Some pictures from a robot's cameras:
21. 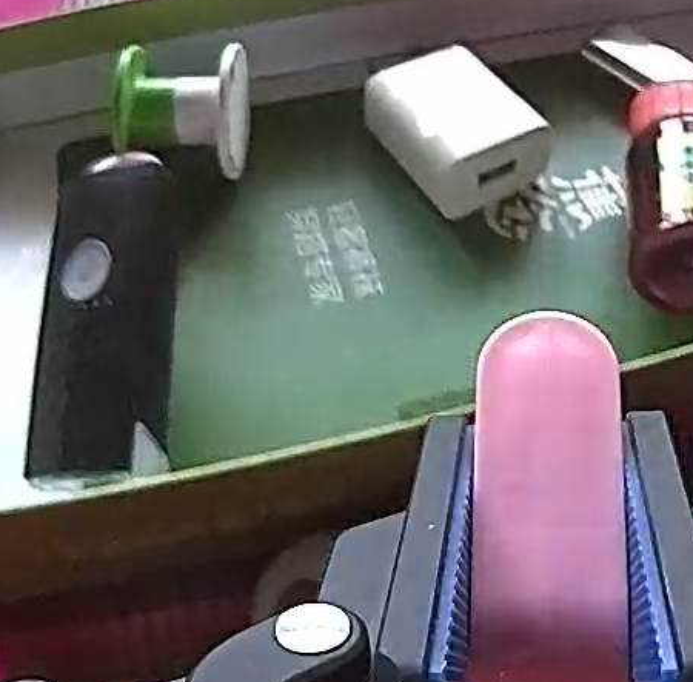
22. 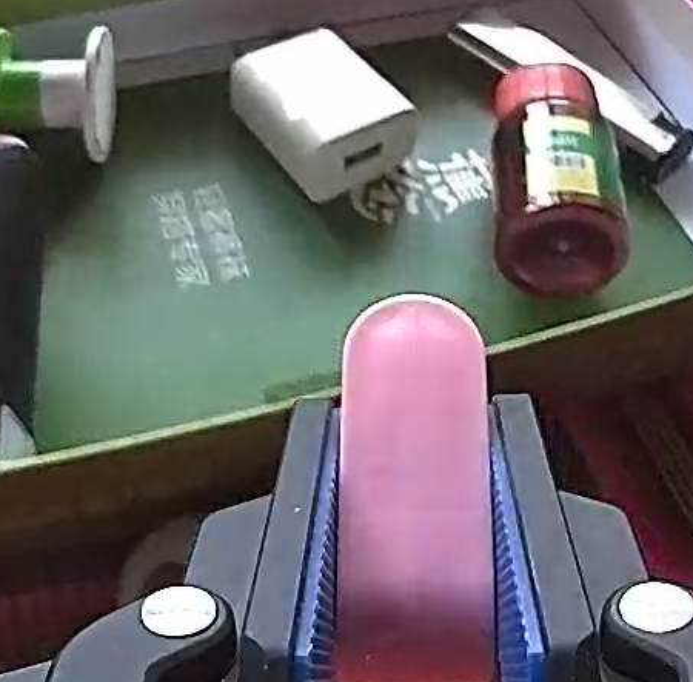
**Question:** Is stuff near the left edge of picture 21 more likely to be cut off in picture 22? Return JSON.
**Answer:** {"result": "yes"}

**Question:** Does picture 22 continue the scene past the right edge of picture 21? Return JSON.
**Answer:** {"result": "yes"}

